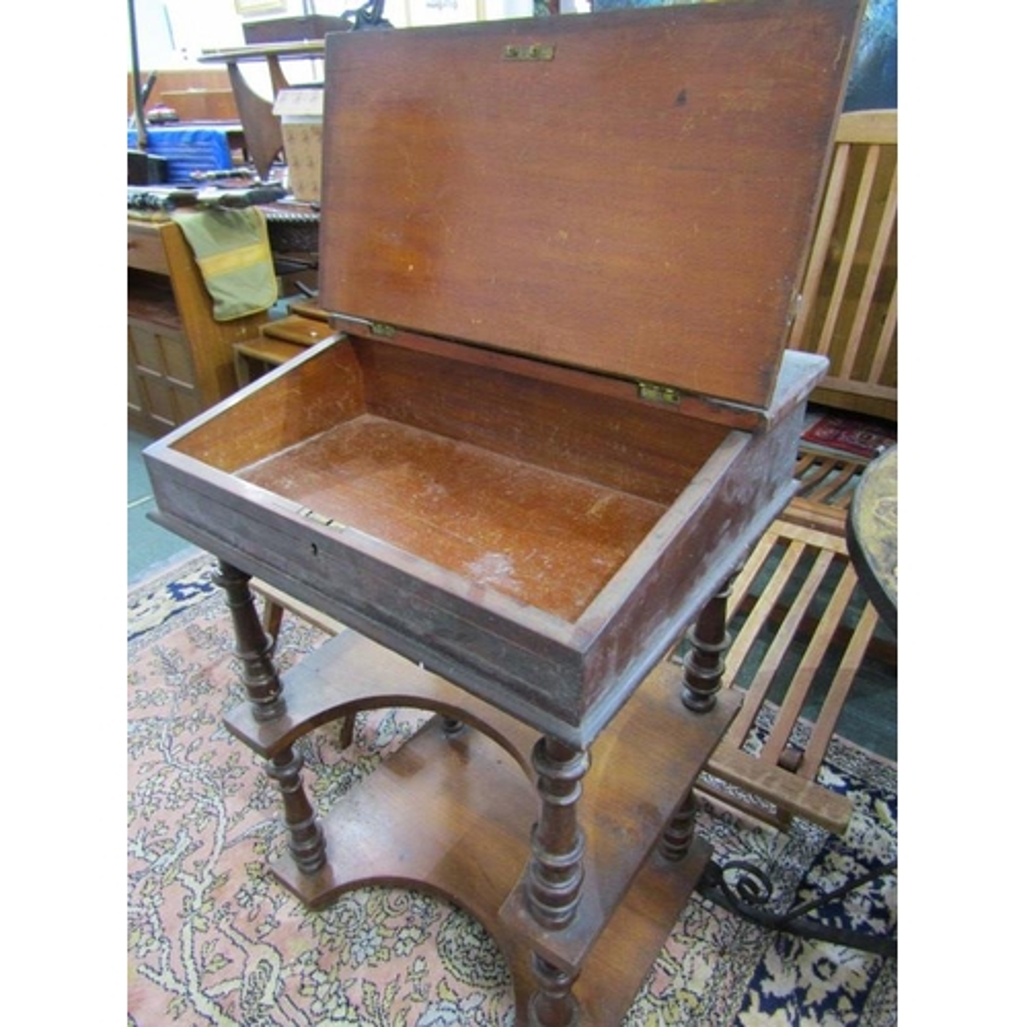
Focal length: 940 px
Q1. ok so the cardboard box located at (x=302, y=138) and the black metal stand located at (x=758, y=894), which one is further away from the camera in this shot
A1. The cardboard box.

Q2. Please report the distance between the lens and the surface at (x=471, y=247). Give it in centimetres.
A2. Looks like 119.6 centimetres.

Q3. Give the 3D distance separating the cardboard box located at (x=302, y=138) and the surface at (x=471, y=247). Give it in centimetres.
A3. Straight line: 136.2 centimetres.

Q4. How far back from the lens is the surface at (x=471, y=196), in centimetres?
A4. 119.0 centimetres from the camera.

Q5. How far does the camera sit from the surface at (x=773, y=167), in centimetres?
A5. Its depth is about 102.1 centimetres.

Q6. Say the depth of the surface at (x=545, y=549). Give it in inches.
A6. That's 45.9 inches.

